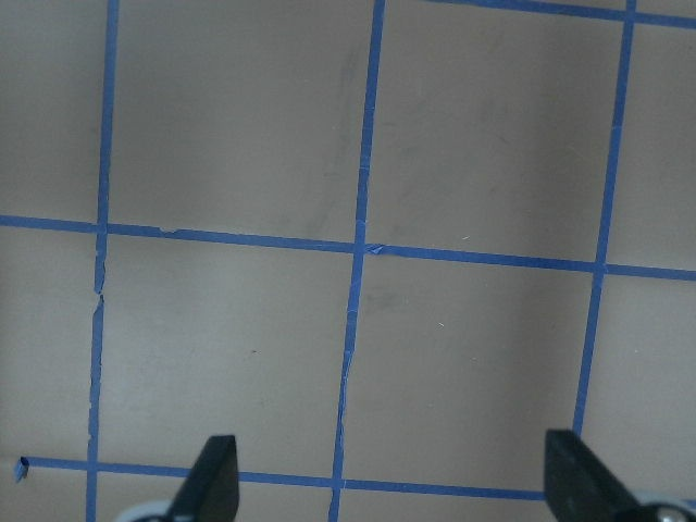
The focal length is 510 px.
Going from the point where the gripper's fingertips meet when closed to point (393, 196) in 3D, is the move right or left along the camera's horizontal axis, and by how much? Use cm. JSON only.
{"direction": "right", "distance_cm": 3.0}

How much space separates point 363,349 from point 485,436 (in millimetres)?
153

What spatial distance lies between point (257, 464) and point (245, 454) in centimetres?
1.6

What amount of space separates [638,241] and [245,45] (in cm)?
42.1

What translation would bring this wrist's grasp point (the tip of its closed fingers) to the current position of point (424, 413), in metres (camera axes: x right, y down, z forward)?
(0.063, 0.094, 0.345)

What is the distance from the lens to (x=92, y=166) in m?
0.473

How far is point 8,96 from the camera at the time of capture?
0.465 meters

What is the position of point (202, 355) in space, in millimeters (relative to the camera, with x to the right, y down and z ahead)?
(-143, 91, 494)

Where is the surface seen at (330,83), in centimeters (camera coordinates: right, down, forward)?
(-1.8, -16.7, 47.1)

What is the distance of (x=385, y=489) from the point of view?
51.3cm

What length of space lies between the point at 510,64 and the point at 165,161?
0.336m

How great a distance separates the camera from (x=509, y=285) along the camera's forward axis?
49.5 cm

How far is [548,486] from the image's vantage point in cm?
14.3

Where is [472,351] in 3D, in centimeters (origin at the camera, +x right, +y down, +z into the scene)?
(12.2, 8.9, 50.1)

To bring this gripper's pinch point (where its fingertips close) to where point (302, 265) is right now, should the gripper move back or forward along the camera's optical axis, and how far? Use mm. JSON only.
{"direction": "forward", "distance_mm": 328}

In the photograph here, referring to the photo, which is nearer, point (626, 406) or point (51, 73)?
point (51, 73)

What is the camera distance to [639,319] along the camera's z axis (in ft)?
1.645

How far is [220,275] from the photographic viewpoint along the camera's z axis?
0.487m

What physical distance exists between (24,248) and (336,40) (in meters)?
0.354

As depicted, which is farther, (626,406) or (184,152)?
(626,406)

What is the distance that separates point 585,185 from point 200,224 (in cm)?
37.2

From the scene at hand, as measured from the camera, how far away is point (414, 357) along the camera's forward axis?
50.0 centimetres

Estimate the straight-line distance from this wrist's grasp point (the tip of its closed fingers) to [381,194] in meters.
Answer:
0.346

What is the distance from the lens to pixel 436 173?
0.482 metres
